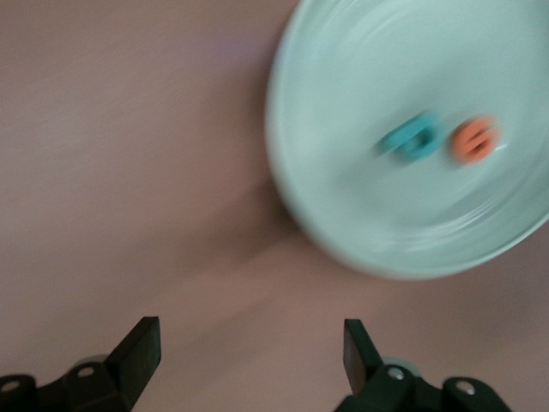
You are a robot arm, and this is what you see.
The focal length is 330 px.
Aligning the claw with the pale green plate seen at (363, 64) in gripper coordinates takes 6.0 cm to the right and 13.7 cm up.
